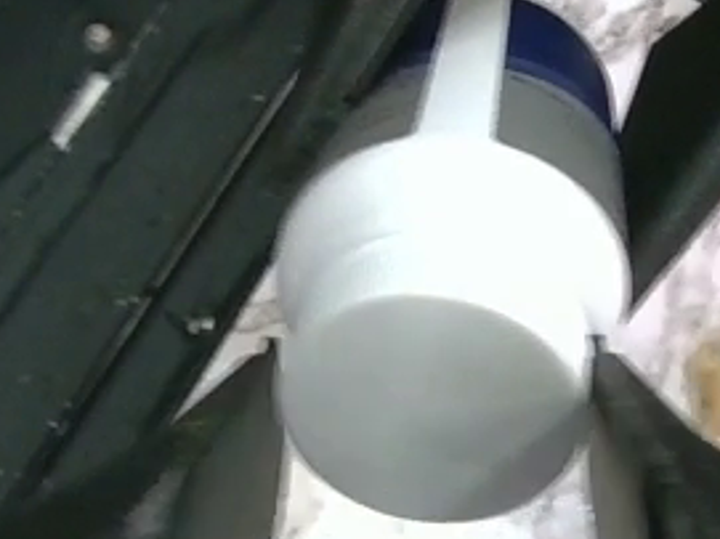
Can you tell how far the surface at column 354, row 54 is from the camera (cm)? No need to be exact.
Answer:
15 cm
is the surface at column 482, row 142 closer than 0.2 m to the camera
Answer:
Yep
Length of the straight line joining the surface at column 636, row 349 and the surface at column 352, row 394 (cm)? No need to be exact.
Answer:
34 cm
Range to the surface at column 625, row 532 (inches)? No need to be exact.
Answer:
4 in
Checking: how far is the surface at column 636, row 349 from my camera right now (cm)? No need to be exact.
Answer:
45 cm
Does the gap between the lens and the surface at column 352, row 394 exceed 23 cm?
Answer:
Nope
